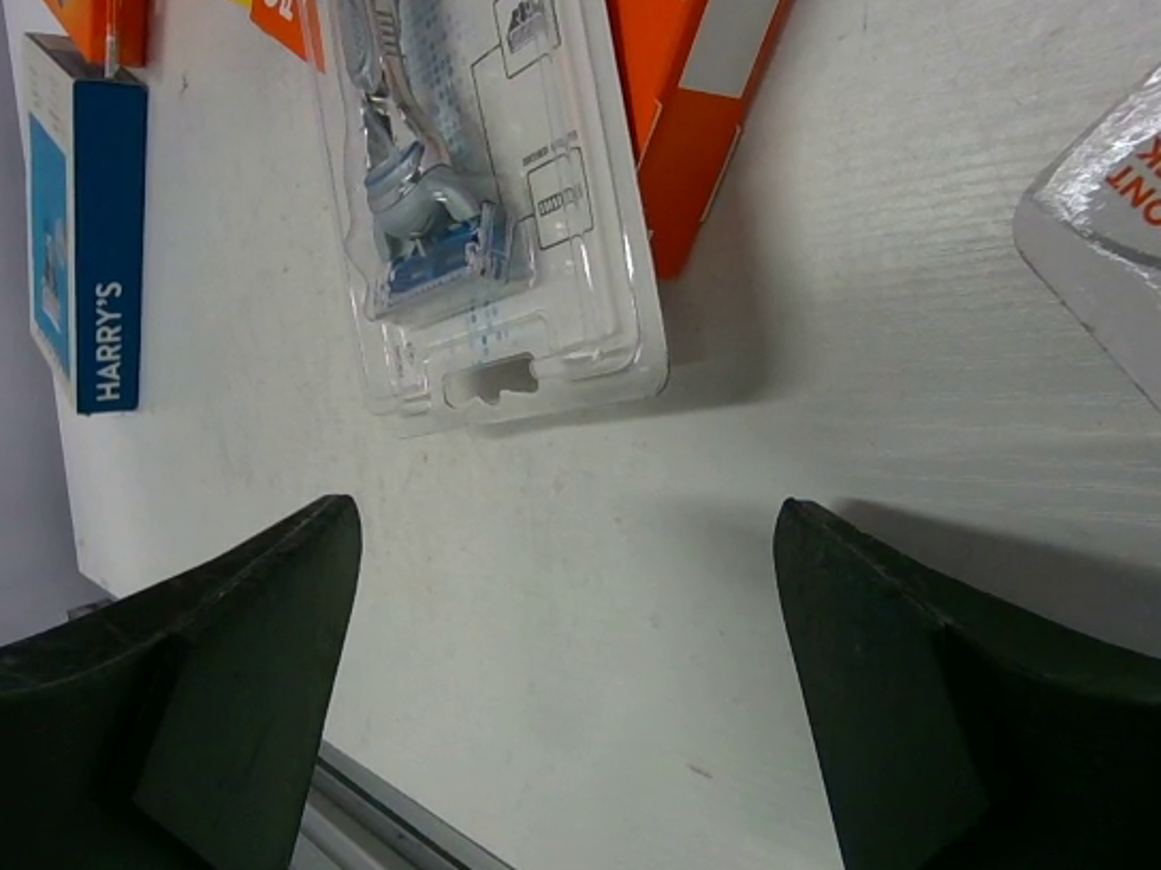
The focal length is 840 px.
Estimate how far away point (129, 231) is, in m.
0.447
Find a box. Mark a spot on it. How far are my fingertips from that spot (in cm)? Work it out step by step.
Where the fingertips would meet: pixel (551, 501), depth ≈ 14.9 cm
Box: pixel (86, 116), depth ≈ 40.8 cm
Ahead = object depth − fingertip depth = 40.8 − 14.9 = 25.9 cm
Right of the fingertips ≈ -23.3 cm
Down from the fingertips ≈ -15.6 cm
Total distance = √(ahead² + right² + down²) = √(25.9² + (-23.3)² + (-15.6)²) = 38.2 cm
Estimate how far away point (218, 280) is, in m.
0.375
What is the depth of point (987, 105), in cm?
12.3
